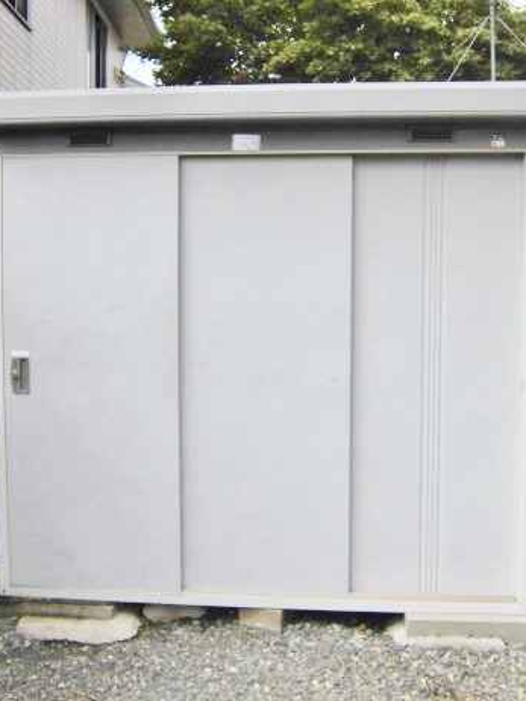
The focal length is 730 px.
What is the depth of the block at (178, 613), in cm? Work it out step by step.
Edge pixels: (142, 612), (207, 612)
Actual size ≈ 28.4 cm
Size in the image = 207 − 142 = 65 px
Distance = focal length × actual size / size in the image = 730 × 28.4 / 65 = 319.0 cm
